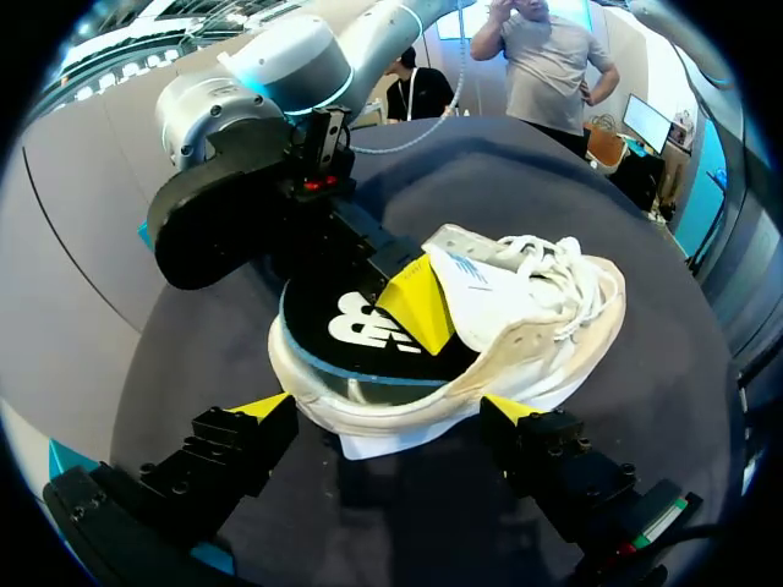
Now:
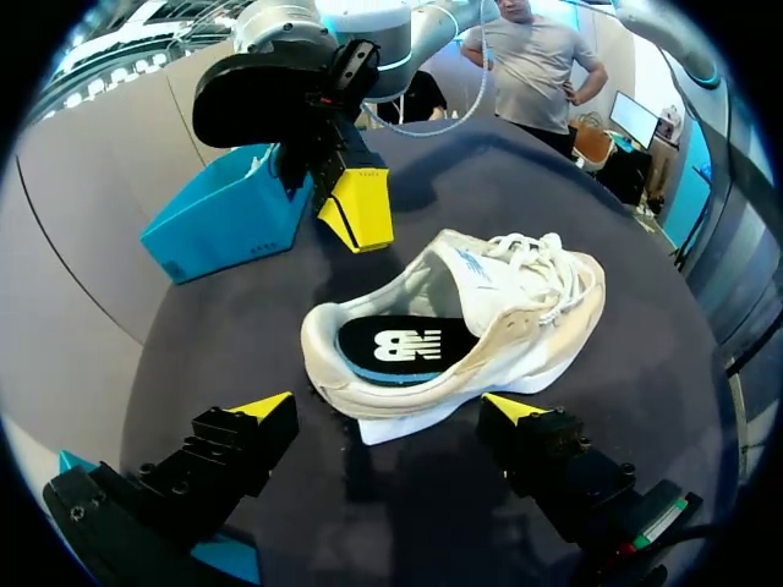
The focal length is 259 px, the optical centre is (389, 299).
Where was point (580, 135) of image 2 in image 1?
[593, 137]
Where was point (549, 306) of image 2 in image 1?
[567, 319]
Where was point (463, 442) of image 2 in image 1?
[457, 464]
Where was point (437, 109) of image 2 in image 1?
[448, 107]
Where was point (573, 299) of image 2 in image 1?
[593, 311]
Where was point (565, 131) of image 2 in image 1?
[580, 132]
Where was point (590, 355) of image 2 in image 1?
[605, 371]
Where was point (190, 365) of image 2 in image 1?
[182, 360]
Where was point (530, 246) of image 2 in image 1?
[544, 251]
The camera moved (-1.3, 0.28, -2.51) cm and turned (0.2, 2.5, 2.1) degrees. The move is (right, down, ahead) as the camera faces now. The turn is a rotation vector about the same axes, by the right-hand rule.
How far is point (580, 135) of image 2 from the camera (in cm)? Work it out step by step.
Same point in image 1: (593, 137)
Lens distortion: too large to triangulate
Estimated depth ≈ 105.2 cm
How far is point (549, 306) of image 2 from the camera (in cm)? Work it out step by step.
Same point in image 1: (567, 319)
Lens distortion: too large to triangulate
Estimated depth ≈ 13.6 cm
